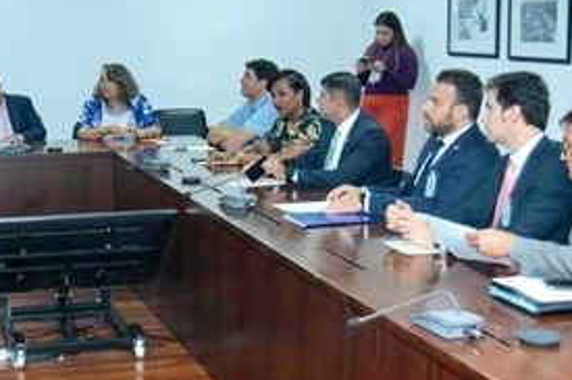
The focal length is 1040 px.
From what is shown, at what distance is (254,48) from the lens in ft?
28.1

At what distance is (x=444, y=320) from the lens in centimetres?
237

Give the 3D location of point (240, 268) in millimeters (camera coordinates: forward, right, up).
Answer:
(3802, -168, -287)

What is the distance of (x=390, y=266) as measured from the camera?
3.03 metres

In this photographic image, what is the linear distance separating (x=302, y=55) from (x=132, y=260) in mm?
4732

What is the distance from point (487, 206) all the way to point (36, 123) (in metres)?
3.74

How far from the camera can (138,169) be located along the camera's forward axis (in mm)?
5307

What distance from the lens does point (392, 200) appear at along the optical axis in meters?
3.78

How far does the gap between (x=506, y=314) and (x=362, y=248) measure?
81 cm

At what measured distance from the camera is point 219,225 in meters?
3.98

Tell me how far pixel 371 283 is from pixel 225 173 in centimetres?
221

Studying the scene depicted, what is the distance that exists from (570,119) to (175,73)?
5743 millimetres

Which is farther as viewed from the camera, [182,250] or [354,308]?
[182,250]

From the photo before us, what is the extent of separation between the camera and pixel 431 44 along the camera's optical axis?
7.74m

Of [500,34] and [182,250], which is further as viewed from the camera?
[500,34]

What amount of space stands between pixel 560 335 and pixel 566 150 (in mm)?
736

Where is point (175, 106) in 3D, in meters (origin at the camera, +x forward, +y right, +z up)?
(8.44, -0.90, 0.68)

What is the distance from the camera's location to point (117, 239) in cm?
420

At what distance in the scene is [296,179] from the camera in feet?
14.9

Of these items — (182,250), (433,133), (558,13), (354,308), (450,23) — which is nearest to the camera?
(354,308)

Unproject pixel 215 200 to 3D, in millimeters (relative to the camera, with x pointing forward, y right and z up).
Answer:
(4242, -289, -42)

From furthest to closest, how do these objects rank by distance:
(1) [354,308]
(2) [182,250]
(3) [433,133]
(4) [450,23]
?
(4) [450,23] → (2) [182,250] → (3) [433,133] → (1) [354,308]

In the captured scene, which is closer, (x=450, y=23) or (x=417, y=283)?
(x=417, y=283)
